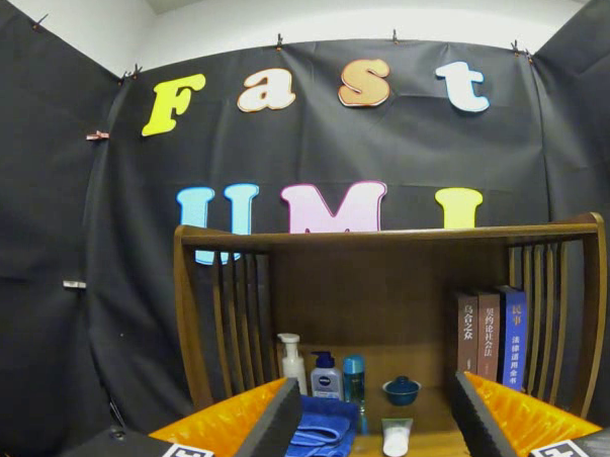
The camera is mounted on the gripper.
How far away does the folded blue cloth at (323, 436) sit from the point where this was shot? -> 39.0 cm
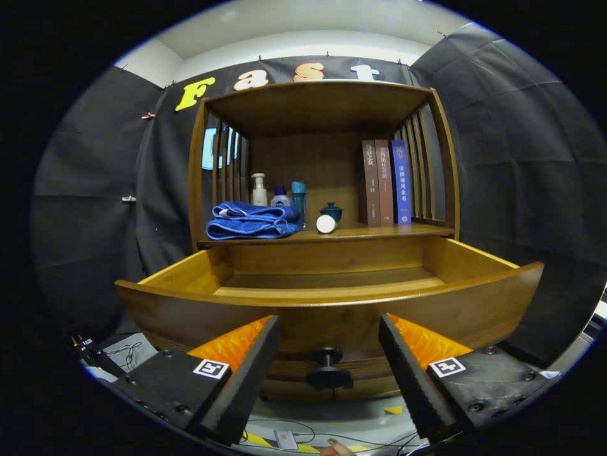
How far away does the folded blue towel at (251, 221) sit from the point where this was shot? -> 39.7 cm
